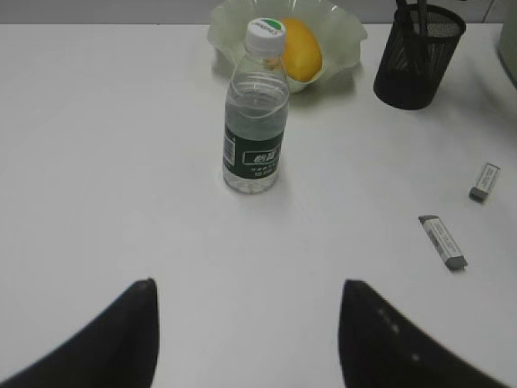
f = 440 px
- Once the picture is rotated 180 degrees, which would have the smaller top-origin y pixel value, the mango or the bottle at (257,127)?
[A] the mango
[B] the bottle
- [B] the bottle
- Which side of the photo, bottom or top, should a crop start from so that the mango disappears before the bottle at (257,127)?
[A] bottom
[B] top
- [B] top
